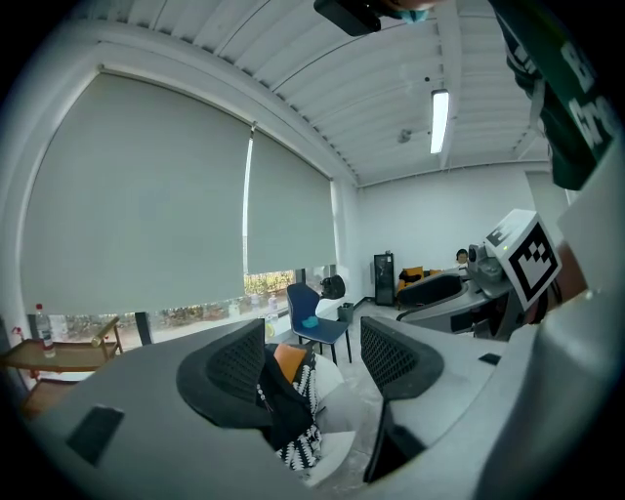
Find which of the surface at [299, 313] and the surface at [282, 295] lies farther from the camera.
Answer: The surface at [282, 295]
Which object lies further away from the lens, the blue office chair located at [325, 331] or the surface at [333, 259]?
Answer: The surface at [333, 259]
How far from the blue office chair located at [325, 331] is the surface at [282, 295]?
Answer: 83cm
Is the surface at [394, 137] less than 500cm away from where the picture was taken? Answer yes or no.
Answer: Yes
Tell me how far into the scene the surface at [428, 263] sits, measured from the camera.
Answer: 284cm
Can you tell if the surface at [403, 263] is more than 770cm away from the camera? Answer yes or no.
Answer: No
If you stretched a string from the surface at [333, 259] straight to the surface at [451, 212], how long would it be?
Answer: 286cm
